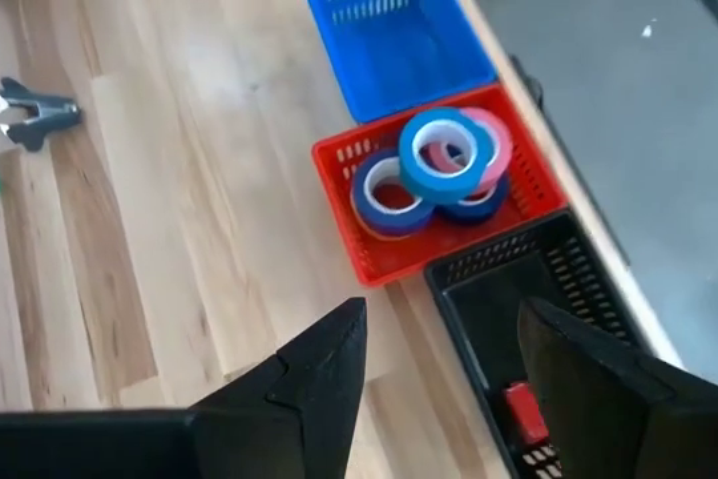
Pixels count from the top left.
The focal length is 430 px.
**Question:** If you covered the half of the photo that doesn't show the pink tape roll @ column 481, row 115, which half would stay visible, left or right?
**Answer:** right

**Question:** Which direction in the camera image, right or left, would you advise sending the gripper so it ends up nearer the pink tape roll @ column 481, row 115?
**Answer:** right

